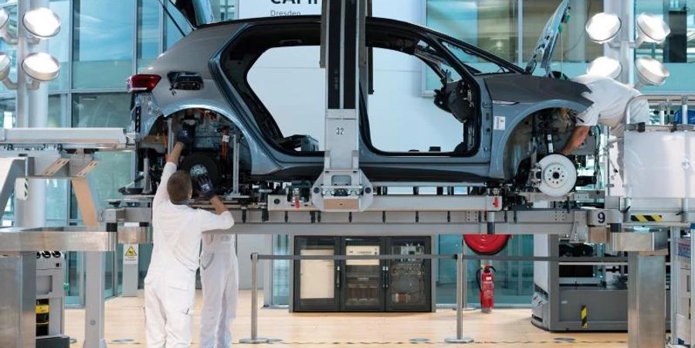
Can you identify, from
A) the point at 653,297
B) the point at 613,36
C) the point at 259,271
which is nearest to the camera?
the point at 653,297

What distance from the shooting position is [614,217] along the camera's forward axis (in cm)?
493

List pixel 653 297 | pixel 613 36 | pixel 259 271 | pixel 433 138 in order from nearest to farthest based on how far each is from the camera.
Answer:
pixel 653 297 < pixel 613 36 < pixel 433 138 < pixel 259 271

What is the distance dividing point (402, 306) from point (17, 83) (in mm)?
5655

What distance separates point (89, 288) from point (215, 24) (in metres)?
2.07

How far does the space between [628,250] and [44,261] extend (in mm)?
5183

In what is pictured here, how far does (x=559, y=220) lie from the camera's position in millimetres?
5125

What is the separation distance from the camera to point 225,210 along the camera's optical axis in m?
4.89

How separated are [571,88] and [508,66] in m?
0.47

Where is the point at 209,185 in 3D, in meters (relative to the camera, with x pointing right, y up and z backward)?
(-0.93, -0.08, -4.94)

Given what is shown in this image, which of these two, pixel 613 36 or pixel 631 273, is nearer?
pixel 631 273

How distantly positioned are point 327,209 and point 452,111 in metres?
1.47

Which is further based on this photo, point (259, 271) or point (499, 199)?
point (259, 271)

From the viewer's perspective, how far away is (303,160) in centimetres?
498

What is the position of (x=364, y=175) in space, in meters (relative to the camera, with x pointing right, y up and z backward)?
(0.11, -0.01, -4.81)

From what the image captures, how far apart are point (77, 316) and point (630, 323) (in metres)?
7.68

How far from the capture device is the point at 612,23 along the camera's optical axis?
6.57m

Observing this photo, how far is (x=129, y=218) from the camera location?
5172mm

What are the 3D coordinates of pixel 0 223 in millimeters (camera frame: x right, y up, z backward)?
(-2443, -351, -5164)

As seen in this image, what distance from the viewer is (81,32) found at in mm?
11922

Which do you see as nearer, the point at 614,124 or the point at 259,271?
the point at 614,124

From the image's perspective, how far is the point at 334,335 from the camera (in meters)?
8.47

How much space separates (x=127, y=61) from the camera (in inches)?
469
